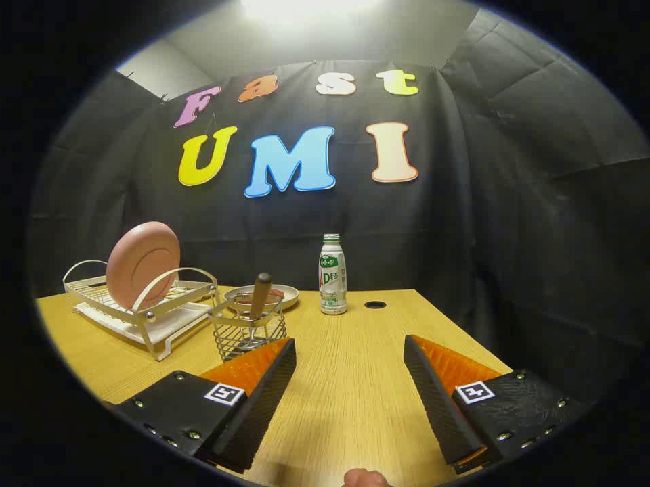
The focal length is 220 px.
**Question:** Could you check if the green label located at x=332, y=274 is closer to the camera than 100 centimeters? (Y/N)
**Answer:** Y

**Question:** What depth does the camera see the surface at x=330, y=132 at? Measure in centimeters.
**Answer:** 74.8

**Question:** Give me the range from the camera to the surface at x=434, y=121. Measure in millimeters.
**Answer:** 695

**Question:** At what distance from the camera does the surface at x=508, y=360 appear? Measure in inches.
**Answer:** 14.9

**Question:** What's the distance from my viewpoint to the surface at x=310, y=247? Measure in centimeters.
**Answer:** 73.7

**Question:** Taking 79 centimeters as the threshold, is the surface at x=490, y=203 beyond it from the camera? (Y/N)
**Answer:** N

